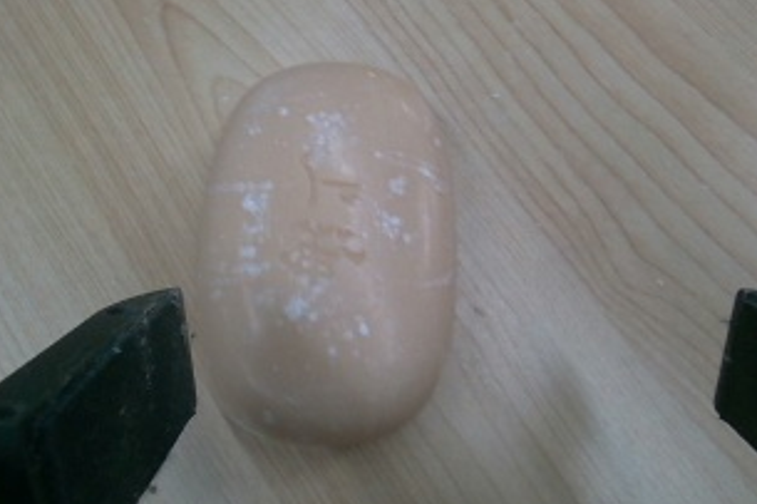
[request] Sanity check: how long is the soap located at (326, 244) really?
[reply] 8.7 cm.
[request] need width of the soap located at (326, 244)
[reply] 5.4 cm.
